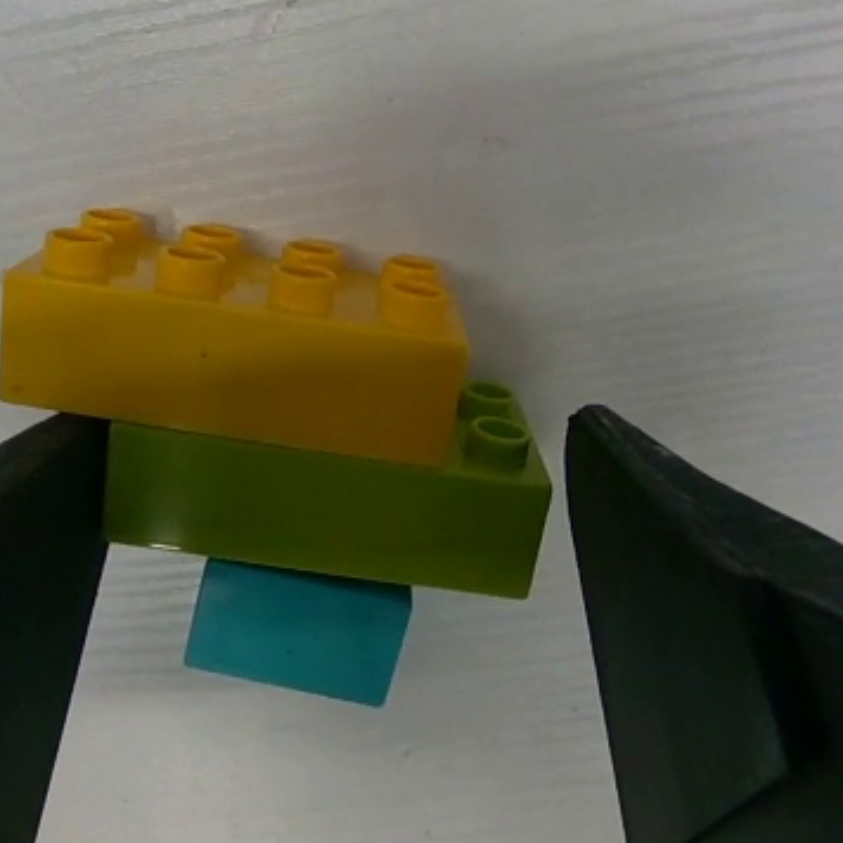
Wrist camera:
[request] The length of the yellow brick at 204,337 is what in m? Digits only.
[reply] 0.063
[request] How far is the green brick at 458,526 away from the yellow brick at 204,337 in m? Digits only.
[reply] 0.045
